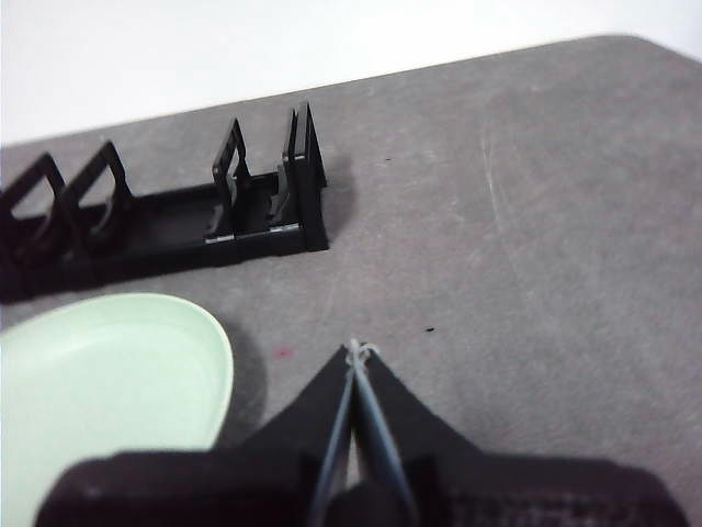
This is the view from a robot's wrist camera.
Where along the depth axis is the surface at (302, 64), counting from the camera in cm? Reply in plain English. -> 69.7 cm or so.
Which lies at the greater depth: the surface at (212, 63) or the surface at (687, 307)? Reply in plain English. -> The more distant is the surface at (212, 63).
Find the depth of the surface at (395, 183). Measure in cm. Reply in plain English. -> About 44.6 cm.
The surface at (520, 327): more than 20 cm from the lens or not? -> Yes
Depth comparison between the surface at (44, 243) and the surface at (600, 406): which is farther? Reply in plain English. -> The surface at (44, 243) is the farther one.
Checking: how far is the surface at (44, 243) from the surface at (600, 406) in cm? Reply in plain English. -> Close to 43.4 cm.
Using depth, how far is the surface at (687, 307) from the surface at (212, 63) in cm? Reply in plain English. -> The distance is about 64.1 cm.
